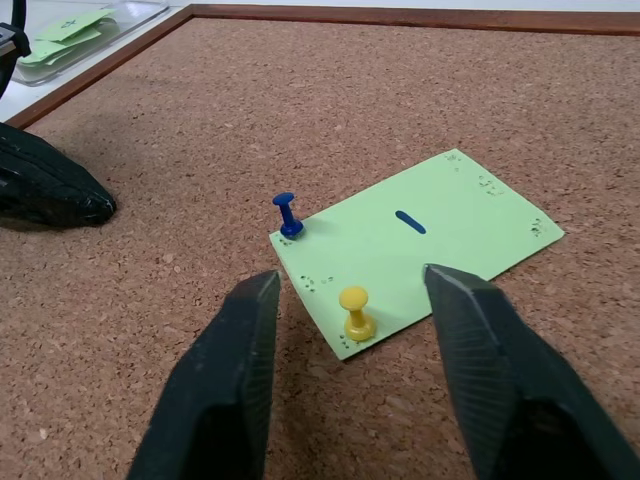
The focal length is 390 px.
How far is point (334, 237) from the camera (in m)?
0.126
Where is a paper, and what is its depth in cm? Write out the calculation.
Pixel: (481, 227)
Endpoints: (302, 299), (510, 190)
Size in the image = √((510 − 302)² + (299 − 190)²) = 235 px
Physical size ≈ 7.4 cm
Depth = focal length × physical size ÷ size in the image = 390 × 7.4 ÷ 235 = 12.3 cm
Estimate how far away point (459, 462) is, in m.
0.080
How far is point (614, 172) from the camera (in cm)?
12.2
